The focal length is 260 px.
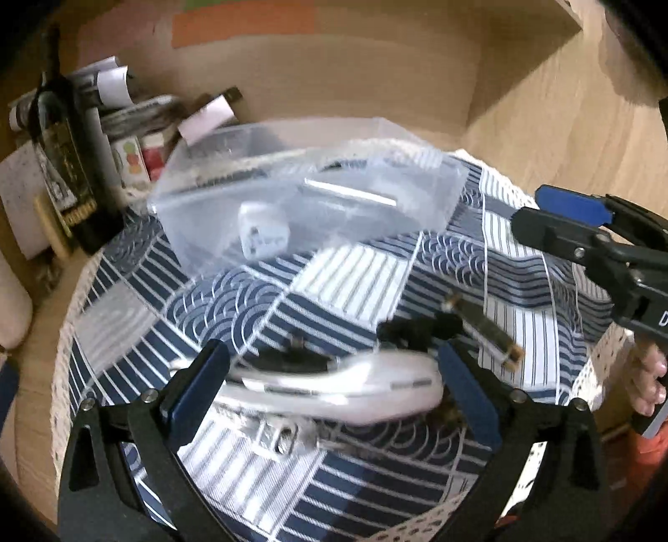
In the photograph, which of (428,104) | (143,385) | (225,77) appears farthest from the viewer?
(428,104)

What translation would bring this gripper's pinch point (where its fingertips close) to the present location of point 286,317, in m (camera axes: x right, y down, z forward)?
(-0.032, -0.002, 0.037)

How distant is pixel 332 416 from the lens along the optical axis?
0.346 feet

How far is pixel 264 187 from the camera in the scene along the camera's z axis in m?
0.150

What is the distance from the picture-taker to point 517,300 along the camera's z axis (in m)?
0.189

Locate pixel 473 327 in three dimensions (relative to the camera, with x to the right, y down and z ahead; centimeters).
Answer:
(10.0, 4.1, 16.2)

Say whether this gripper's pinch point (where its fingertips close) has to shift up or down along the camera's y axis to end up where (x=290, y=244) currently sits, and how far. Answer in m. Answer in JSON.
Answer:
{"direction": "up", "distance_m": 0.054}

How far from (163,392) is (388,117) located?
464 millimetres

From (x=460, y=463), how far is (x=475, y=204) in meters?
0.299

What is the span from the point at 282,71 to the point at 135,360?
390mm

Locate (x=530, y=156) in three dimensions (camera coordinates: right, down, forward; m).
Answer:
(0.314, -0.181, 0.289)

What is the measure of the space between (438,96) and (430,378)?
1.534ft

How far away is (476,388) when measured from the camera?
0.072m

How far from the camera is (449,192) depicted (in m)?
0.211

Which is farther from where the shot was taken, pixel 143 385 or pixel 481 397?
pixel 143 385

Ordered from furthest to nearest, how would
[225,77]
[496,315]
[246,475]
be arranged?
[225,77] > [496,315] > [246,475]

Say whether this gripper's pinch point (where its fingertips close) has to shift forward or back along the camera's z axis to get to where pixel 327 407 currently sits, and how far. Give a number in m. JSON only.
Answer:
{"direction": "back", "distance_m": 0.026}

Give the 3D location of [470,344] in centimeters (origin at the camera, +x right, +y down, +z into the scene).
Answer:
(9.7, 5.4, 16.0)

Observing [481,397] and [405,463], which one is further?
[405,463]

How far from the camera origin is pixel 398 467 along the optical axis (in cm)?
10.3

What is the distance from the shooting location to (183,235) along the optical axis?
151 mm

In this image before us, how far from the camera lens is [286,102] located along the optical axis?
32.4cm

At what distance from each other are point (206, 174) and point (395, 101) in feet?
1.064

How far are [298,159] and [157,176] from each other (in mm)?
187

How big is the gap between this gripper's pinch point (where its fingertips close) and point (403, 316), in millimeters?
66

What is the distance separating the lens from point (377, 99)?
35.2cm

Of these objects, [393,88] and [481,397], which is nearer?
[481,397]
